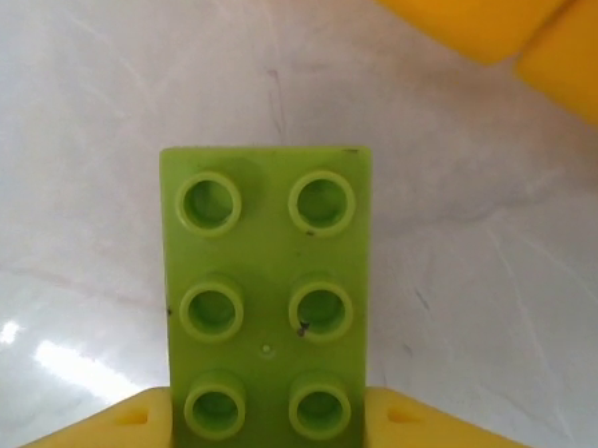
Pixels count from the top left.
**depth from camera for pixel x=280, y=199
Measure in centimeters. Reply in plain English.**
I'd say 8 centimetres.

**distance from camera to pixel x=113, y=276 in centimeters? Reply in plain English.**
About 12 centimetres from the camera.

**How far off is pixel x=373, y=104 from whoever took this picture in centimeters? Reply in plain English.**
I'd say 12 centimetres.

